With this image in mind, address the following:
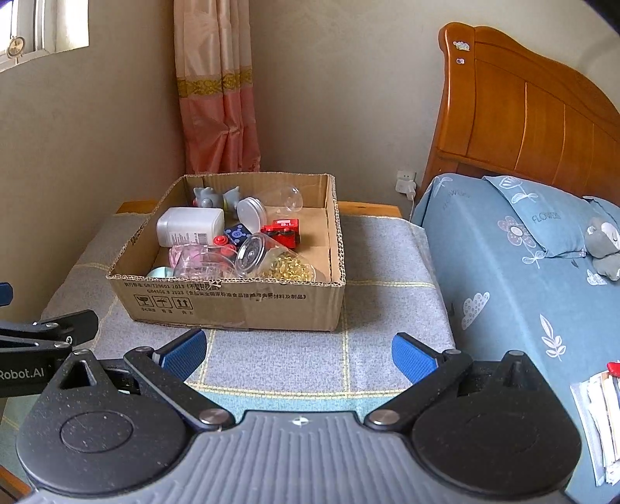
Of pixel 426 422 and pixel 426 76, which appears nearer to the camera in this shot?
pixel 426 422

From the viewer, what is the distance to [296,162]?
118.2 centimetres

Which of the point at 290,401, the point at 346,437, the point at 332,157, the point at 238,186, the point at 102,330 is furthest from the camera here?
the point at 332,157

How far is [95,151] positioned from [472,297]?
37.70 inches

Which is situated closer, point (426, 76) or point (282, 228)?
point (282, 228)

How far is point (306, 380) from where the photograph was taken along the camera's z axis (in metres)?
0.276

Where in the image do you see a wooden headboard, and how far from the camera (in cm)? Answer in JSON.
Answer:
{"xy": [523, 116], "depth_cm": 75.6}

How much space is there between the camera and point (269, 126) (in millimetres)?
1079

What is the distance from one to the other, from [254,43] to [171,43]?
1.164ft

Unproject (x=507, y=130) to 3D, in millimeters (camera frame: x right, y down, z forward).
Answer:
(783, -518, 798)

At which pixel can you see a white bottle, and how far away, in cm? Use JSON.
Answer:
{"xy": [190, 226], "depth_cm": 35.9}

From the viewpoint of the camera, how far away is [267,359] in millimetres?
290

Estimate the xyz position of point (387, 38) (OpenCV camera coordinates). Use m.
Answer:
(0.318, -0.846, 0.787)

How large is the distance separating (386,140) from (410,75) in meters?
0.304

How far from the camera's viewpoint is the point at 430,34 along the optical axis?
0.739 metres

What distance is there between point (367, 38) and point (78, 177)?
1.028 m

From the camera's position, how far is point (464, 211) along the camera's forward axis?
29.73 inches

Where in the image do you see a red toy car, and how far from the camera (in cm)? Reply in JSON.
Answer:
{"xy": [282, 232], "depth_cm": 37.2}

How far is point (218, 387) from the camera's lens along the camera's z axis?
0.263 m

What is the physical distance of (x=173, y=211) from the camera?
0.380 m

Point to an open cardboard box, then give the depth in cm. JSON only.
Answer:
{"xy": [233, 302], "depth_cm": 27.9}
